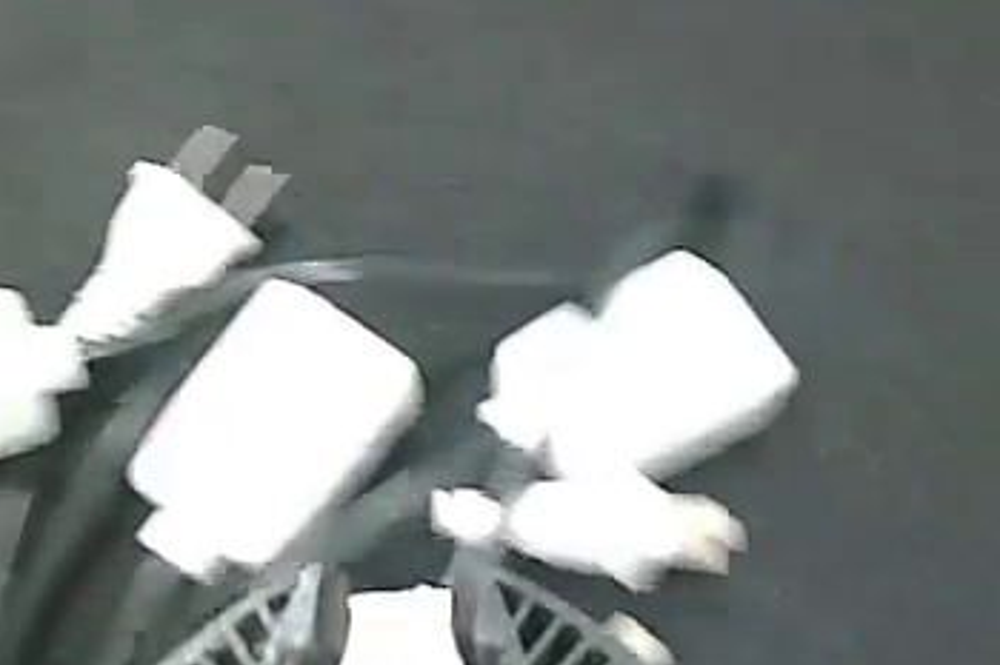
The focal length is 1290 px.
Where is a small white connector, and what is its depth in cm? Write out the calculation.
Position in the image: (301, 398)
Opposite edges: (171, 562), (358, 324)
Span in the image = √((358 - 171)² + (562 - 324)²) = 303 px
Real span ≈ 5.5 cm
Distance from the camera = focal length · real span / span in the image = 1290 · 5.5 / 303 = 23.4 cm
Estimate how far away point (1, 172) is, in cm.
27.7
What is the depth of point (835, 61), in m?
0.302
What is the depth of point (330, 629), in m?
0.123
